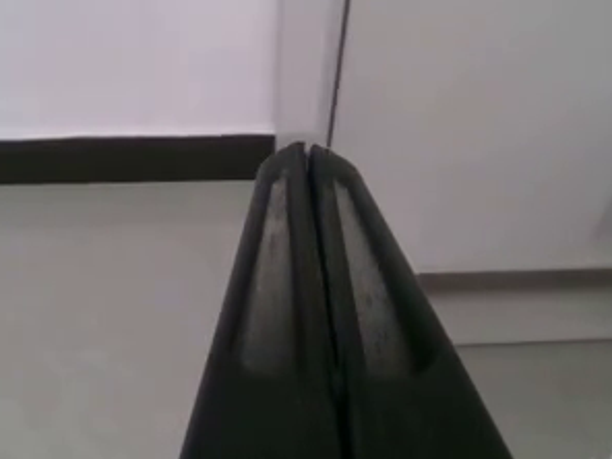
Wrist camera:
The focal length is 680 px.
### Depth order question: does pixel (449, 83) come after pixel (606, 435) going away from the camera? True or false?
false

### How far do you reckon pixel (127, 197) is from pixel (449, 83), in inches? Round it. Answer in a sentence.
That's roughly 21in.

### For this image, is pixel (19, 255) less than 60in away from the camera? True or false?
true

